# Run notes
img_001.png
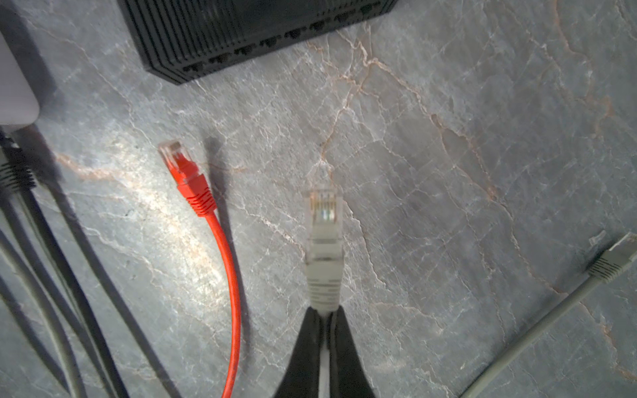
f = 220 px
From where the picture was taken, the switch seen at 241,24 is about 111 millimetres away.
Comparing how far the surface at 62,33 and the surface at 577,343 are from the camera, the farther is the surface at 577,343.
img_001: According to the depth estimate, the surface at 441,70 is 148 millimetres from the camera.
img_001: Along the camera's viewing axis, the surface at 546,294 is 179 millimetres out.
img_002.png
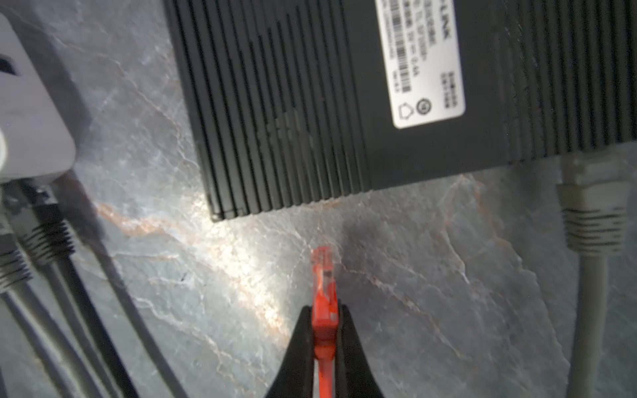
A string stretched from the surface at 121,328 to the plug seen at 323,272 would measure 105 millimetres.
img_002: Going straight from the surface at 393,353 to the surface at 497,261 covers 58 millimetres.
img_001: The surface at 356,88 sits 144 millimetres from the camera.
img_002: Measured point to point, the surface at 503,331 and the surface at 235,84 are 137 millimetres apart.
